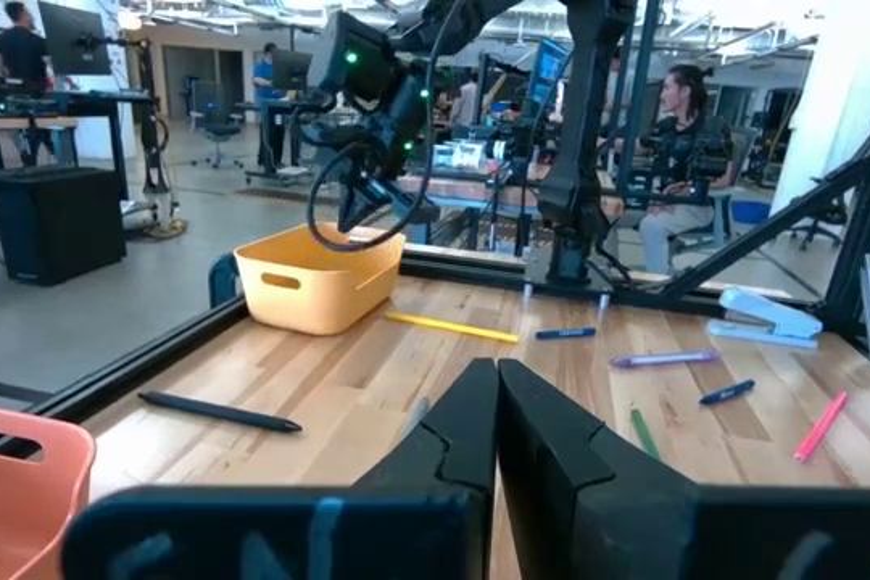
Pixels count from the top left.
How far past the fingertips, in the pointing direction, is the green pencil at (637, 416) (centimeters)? 30.4 cm
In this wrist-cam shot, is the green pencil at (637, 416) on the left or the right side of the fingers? Right
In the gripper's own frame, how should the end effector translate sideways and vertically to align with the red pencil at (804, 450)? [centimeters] Right by 27.8 cm, then down by 21.3 cm
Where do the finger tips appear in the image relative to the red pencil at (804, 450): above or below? Above
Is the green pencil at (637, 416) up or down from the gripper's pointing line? Down
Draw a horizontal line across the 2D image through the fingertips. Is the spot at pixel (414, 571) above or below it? Below
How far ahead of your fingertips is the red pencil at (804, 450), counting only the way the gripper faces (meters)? 0.264 m
